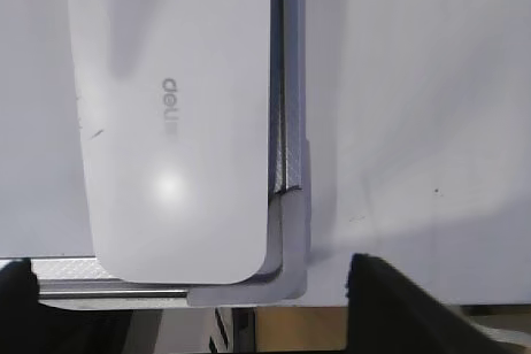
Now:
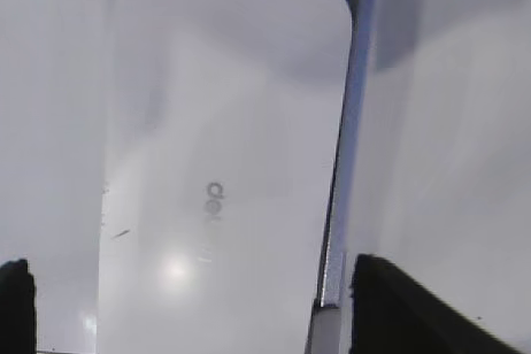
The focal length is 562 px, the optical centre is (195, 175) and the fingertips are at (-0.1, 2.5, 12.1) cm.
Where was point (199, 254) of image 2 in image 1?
[164, 145]
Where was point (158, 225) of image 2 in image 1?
[126, 123]
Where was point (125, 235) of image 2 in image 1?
[100, 134]
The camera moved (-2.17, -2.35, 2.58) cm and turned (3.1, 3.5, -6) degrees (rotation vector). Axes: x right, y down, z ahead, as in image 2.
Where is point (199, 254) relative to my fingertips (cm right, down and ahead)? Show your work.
Same point in image 1: (164, 145)
Lens distortion: small
With the camera's turn undone = (164, 145) rotated by (-3.1, -3.5, 6) degrees = (131, 170)
Shift in y = 170 - 254 = -84 px
Pixels from centre = 170 - 175 = -5 px
Depth = (focal length * move down - pixels from centre * move ahead) / shift = (562 * (-2.35) - (-5) * 2.58) / (-84) = (-1320.7 - (-12.9)) / (-84) = -1307.8 / (-84) = 15.6 cm
Right of the camera = (x - centre x) * depth / focal length = (199 - 195) * 15.6 / 562 = 0.1 cm
Down from the camera = (y - centre y) * depth / focal length = (254 - 175) * 15.6 / 562 = 2.2 cm
Offset = (right, down, depth) - fingertips = (0.1, 2.2, 15.6) - (-0.1, 2.5, 12.1) = (0.2, -0.3, 3.5) cm
Would the fingertips close on that exact spot? no
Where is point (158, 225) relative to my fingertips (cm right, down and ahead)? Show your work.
Same point in image 1: (126, 123)
Lens distortion: small
With the camera's turn undone = (126, 123) rotated by (-3.1, -3.5, 6) degrees = (96, 144)
Shift in y = 144 - 225 = -81 px
Pixels from centre = 144 - 175 = -31 px
Depth = (focal length * move down - pixels from centre * move ahead) / shift = (562 * (-2.35) - (-31) * 2.58) / (-81) = (-1320.7 - (-79.98)) / (-81) = -1240.72 / (-81) = 15.3 cm
Right of the camera = (x - centre x) * depth / focal length = (158 - 195) * 15.3 / 562 = -1.0 cm
Down from the camera = (y - centre y) * depth / focal length = (225 - 175) * 15.3 / 562 = 1.4 cm
Offset = (right, down, depth) - fingertips = (-1.0, 1.4, 15.3) - (-0.1, 2.5, 12.1) = (-0.9, -1.1, 3.2) cm
Would the fingertips close on that exact spot? no
